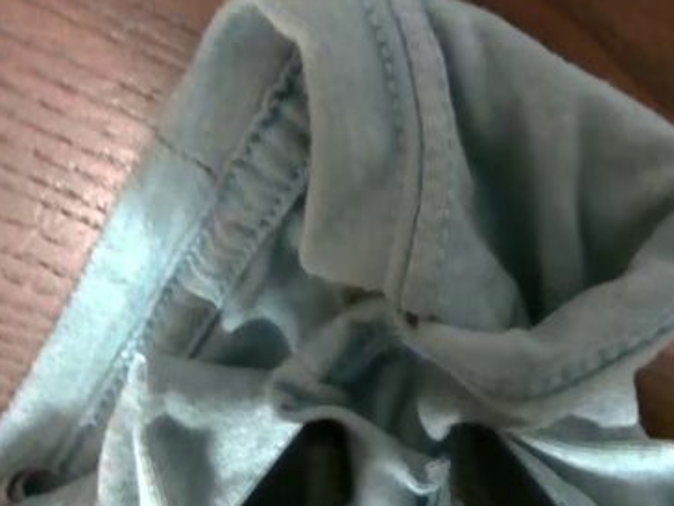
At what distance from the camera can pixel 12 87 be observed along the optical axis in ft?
0.281

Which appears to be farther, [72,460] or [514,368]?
[72,460]

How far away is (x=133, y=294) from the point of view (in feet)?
0.311

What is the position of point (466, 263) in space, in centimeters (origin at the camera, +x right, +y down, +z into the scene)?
(1.8, 0.1, 8.4)

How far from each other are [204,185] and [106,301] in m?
0.026

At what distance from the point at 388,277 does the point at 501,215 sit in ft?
0.062

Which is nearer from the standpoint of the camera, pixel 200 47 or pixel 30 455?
pixel 200 47

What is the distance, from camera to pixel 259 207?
87 mm

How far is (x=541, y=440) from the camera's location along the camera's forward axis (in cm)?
9.6

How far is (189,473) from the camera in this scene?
95 millimetres

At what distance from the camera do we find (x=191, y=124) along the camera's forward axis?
0.084 metres

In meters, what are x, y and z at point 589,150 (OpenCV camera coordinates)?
(0.035, -0.014, 0.079)

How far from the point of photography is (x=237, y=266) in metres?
0.090

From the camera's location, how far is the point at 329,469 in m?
0.077

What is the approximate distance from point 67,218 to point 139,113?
2.0cm

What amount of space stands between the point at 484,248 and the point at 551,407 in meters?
0.023

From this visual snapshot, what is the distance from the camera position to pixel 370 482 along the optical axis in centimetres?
8.8

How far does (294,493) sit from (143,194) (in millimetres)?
47

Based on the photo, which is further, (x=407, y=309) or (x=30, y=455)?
(x=30, y=455)

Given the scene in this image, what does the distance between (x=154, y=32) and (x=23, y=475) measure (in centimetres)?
7.7

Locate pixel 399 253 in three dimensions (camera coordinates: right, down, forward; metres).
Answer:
(0.009, 0.000, 0.080)
